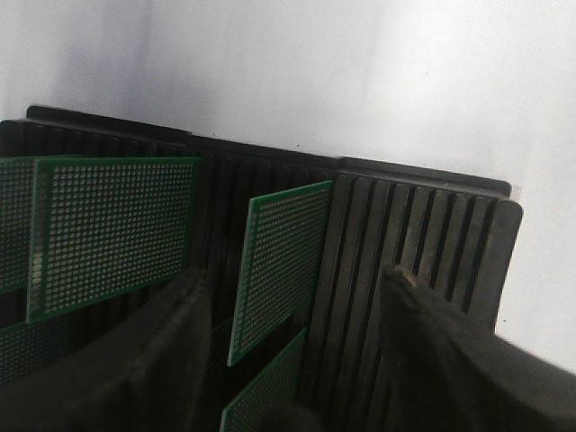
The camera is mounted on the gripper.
greater camera distance (the spot at 62,220, the spot at 447,274): The spot at 447,274
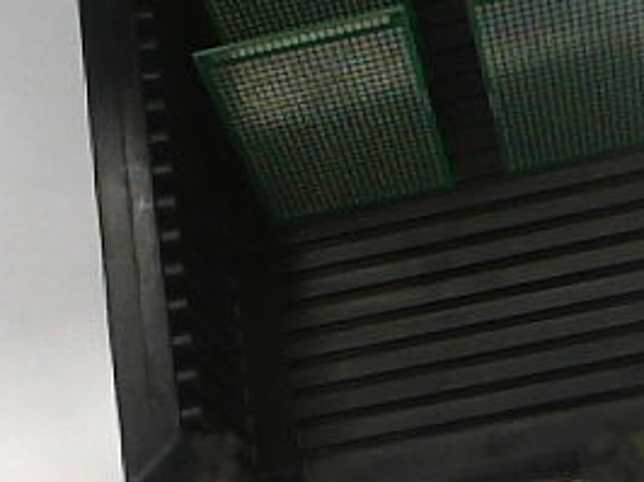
greater camera distance (the spot at 153,178, the spot at 3,434): The spot at 3,434
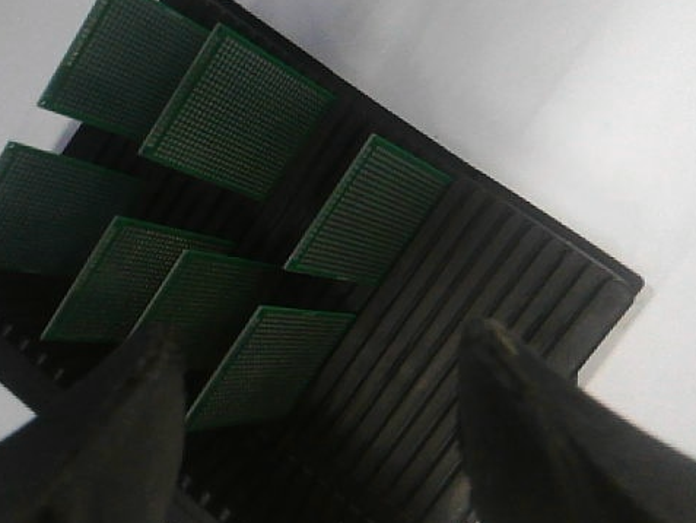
greater camera distance (the spot at 47,119, the spot at 241,97): The spot at 47,119
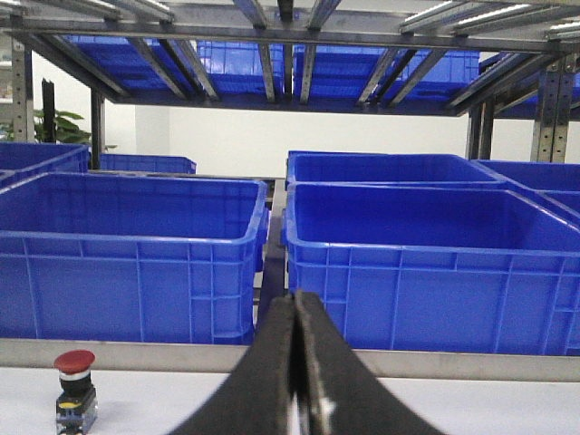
greater camera distance (the spot at 163,91, the spot at 493,83): The spot at 163,91
